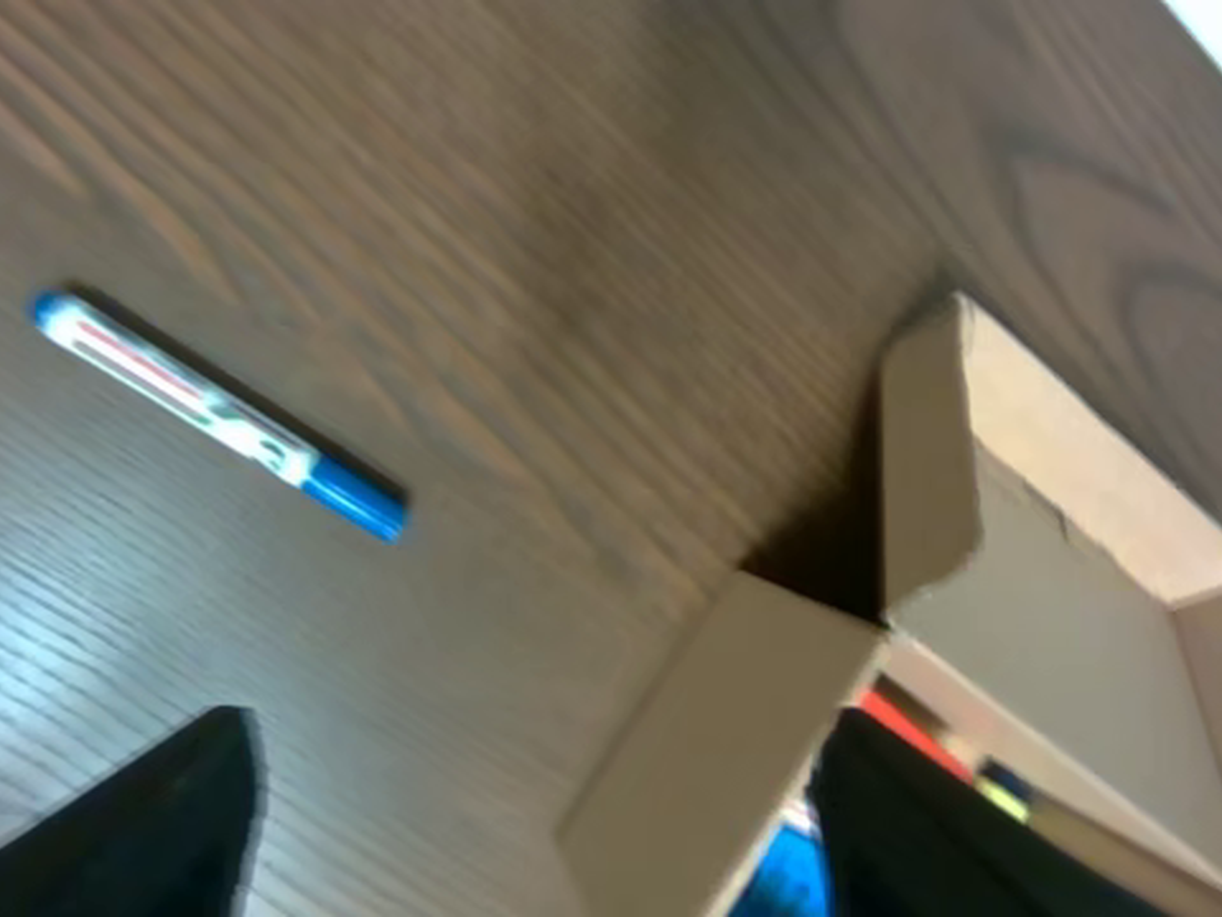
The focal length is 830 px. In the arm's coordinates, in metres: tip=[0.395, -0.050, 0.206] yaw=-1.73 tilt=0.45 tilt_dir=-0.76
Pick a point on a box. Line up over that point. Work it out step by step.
Box: pixel (1075, 632)
Going straight down, the gripper lands at: (372, 506)
Offset right in the picture: about 0.260 m
Offset up in the picture: about -0.047 m
Picture right, in the arm's axes = (cos(yaw), sin(yaw)) = (cos(-1.73), sin(-1.73)) = (-0.159, -0.987)
Picture up, in the arm's axes = (-sin(yaw), cos(yaw)) = (0.987, -0.159)
Move = offset right * picture right + offset up * picture up = 0.260 * (-0.159, -0.987) + (-0.047) * (0.987, -0.159) = (-0.088, -0.249) m
New position = tip + move = (0.395, -0.050) + (-0.088, -0.249) = (0.307, -0.299) m
Distance to move = sqrt((-0.088)^2 + (-0.249)^2) = 0.264 m
Lined up to begin with (within 0.02 m)? 0.264 >= 0.02, so no
